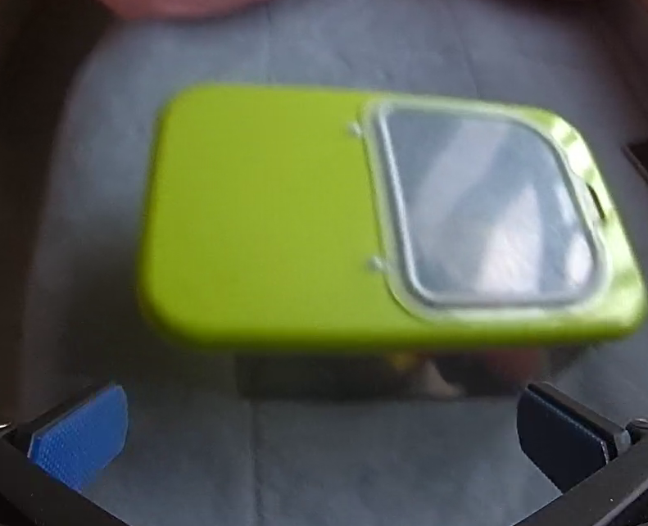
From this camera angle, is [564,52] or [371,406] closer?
[371,406]

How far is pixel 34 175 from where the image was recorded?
3.167 ft

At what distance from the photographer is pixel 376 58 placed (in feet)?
2.546

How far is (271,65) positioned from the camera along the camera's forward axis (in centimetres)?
73.8

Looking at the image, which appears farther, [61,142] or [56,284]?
[61,142]

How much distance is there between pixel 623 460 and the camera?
8.6 centimetres

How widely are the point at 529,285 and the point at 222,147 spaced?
0.799ft

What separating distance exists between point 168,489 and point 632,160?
2.188 ft

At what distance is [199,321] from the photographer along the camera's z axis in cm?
36.5

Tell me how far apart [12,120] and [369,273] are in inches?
35.85

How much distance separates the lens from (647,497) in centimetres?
7.8

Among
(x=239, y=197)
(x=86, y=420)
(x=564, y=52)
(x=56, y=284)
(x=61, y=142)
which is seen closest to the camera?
(x=86, y=420)

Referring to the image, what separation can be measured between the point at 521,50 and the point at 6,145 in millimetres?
883

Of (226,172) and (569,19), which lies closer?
(226,172)

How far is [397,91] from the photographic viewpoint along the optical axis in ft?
2.441

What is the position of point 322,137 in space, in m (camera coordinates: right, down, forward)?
(-0.001, -0.096, 0.463)

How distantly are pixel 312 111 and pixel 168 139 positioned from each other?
11.7 centimetres

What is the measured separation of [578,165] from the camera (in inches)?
19.47

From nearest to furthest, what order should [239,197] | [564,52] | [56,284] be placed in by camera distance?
[239,197] → [56,284] → [564,52]

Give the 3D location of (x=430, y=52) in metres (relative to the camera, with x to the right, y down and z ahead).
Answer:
(0.147, -0.288, 0.801)

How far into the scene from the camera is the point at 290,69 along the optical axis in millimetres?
740

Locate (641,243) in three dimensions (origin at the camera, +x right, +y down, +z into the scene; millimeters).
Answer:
(363, -19, 637)

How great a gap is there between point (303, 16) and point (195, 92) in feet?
1.327
